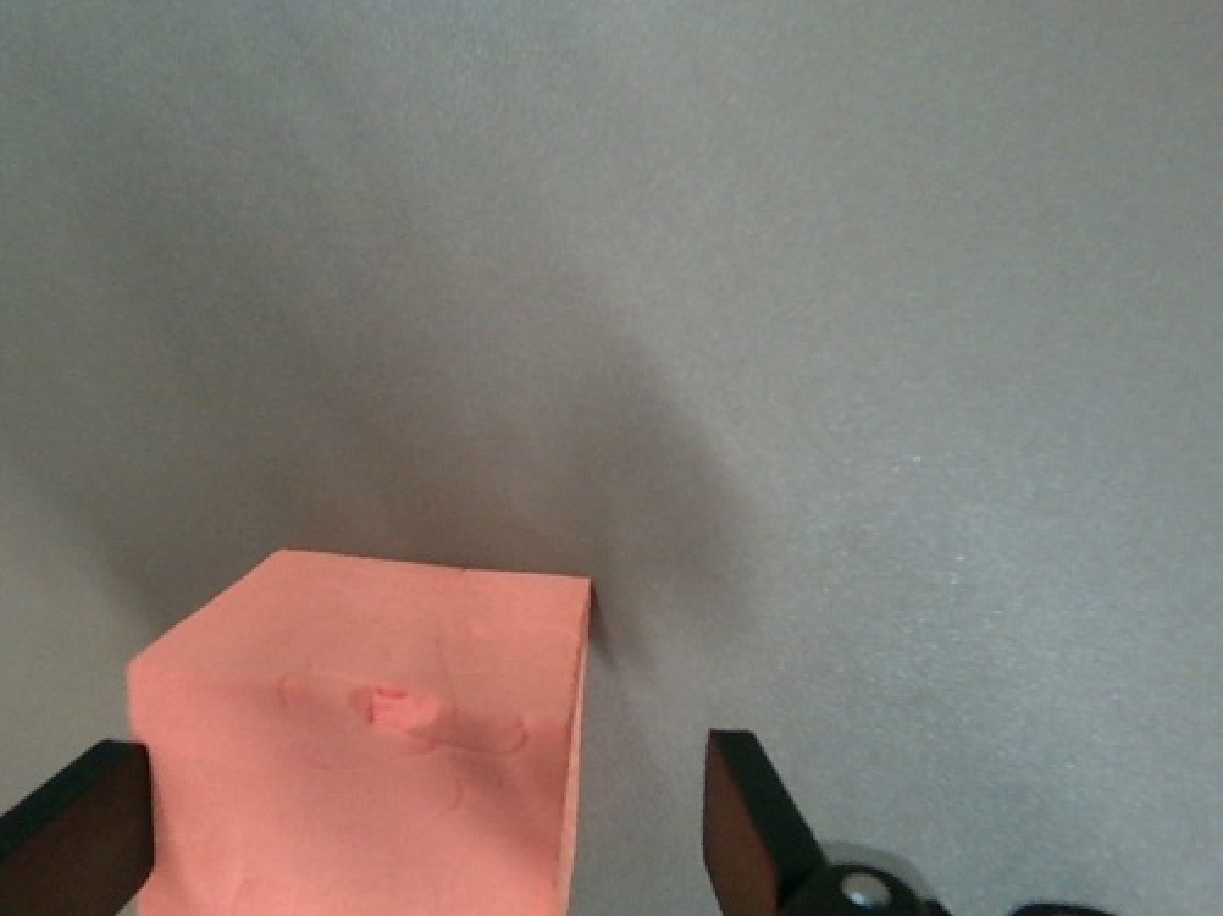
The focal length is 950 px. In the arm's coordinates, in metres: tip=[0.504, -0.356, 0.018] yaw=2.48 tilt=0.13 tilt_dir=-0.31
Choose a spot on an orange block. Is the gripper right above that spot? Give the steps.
Orange block: pixel (360, 726)
Spot straight below the gripper: (429, 783)
Gap right in the image ≈ -0.003 m
Gap up in the image ≈ 0.025 m
Image right, in the arm's axes = (cos(yaw), sin(yaw)) = (cos(2.48), sin(2.48)) = (-0.789, 0.614)
Image up, in the arm's axes = (-sin(yaw), cos(yaw)) = (-0.614, -0.789)
Move = gap right × image right + gap up × image up = -0.003 × (-0.789, 0.614) + 0.025 × (-0.614, -0.789) = (-0.013, -0.022) m
New position = tip + move = (0.504, -0.356) + (-0.013, -0.022) = (0.491, -0.378) m
Distance to move = √((-0.013)² + (-0.022)²) = 0.026 m
Lined up (within 0.02 m)? 0.026 ≥ 0.02, so no
